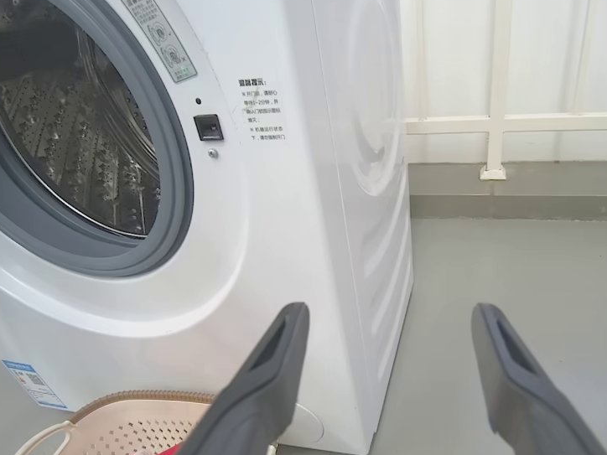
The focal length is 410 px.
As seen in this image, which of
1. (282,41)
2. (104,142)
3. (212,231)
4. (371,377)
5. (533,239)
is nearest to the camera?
(282,41)

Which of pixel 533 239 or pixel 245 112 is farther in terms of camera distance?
pixel 533 239

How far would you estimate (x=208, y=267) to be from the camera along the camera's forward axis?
444 mm

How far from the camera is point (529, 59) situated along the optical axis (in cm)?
95.1

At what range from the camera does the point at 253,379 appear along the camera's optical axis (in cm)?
7.6

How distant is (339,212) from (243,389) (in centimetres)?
31.6

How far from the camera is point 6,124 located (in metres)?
0.545

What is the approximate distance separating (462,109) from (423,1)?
274mm

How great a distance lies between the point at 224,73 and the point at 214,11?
40 mm

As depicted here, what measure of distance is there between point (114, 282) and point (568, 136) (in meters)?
1.134

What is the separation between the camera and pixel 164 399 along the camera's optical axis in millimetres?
531

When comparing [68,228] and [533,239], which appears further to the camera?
[533,239]

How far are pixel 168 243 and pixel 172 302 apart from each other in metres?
0.084

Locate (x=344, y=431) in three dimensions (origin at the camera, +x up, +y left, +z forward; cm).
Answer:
(-24.7, -4.8, 47.9)

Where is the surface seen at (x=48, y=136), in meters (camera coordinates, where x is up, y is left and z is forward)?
(0.130, 0.362, 0.653)

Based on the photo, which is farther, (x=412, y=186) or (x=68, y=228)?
(x=412, y=186)

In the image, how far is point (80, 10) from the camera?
0.345 metres

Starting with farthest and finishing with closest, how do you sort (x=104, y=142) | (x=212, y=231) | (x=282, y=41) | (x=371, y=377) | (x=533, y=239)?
(x=533, y=239), (x=104, y=142), (x=371, y=377), (x=212, y=231), (x=282, y=41)

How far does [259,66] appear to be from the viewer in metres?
0.303

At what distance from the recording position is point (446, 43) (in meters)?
0.983

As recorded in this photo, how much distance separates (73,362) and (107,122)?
14.06 inches

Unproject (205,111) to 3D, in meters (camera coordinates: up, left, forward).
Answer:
(0.094, 0.078, 0.357)

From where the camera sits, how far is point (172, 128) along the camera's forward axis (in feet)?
1.231
